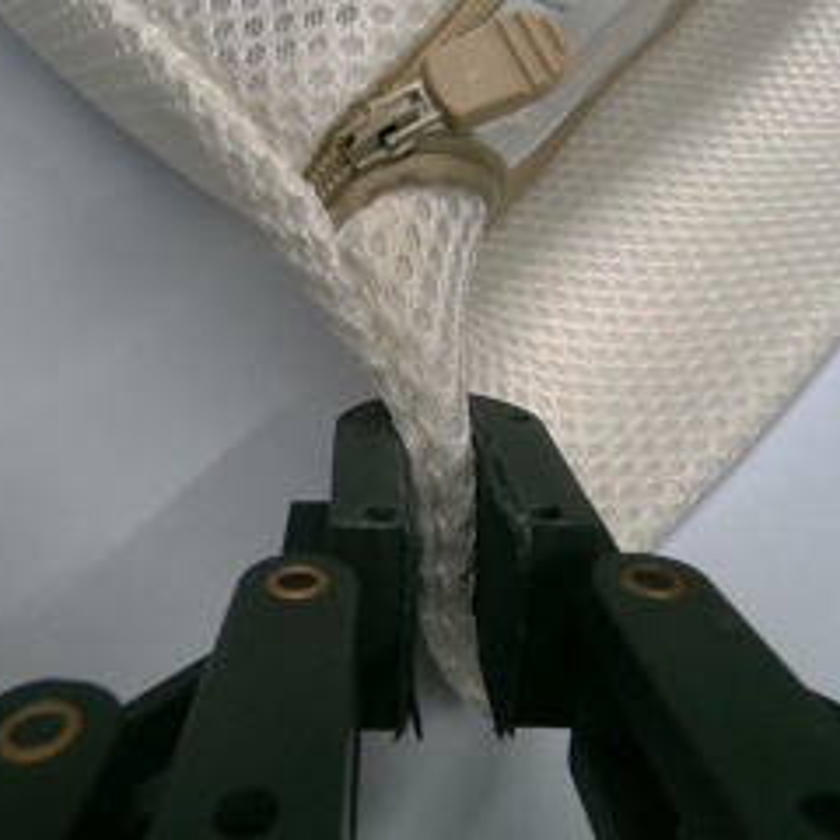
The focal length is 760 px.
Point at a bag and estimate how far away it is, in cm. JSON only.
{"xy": [593, 197], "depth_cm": 14.7}
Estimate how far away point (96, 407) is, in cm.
11.5
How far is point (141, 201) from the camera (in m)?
0.136
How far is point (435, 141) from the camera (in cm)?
9.8
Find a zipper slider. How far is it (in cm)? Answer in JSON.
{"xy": [491, 71], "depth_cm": 9.4}
